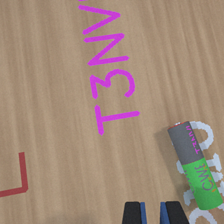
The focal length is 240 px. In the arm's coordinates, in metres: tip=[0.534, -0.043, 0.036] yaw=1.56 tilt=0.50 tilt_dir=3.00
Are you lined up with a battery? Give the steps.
Battery: pixel (195, 166)
Going straight down, the gripper lands at: (139, 199)
Offset right in the image ~ 0.031 m
Offset up in the image ~ 0.019 m
Image right, in the arm's axes = (cos(yaw), sin(yaw)) = (cos(1.56), sin(1.56)) = (0.011, 1.000)
Image up, in the arm's axes = (-sin(yaw), cos(yaw)) = (-1.000, 0.011)
Move = offset right * image right + offset up * image up = 0.031 * (0.011, 1.000) + 0.019 * (-1.000, 0.011) = (-0.019, 0.031) m
Target = tip + move = (0.534, -0.043) + (-0.019, 0.031) = (0.515, -0.012) m
Length of the move = sqrt((-0.019)**2 + 0.031**2) = 0.036 m
Lined up (within 0.02 m)? 0.036 >= 0.02, so no
